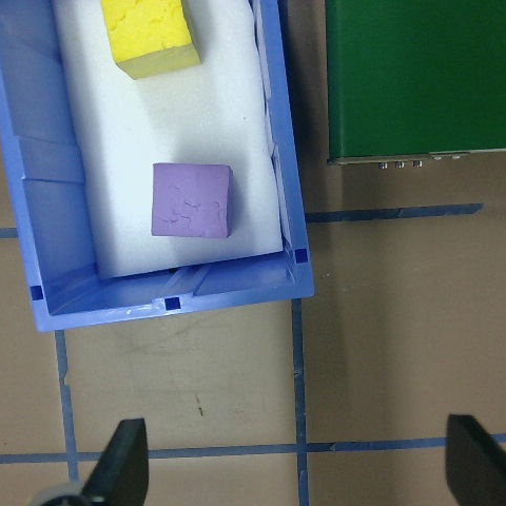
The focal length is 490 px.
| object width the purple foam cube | 2 inches |
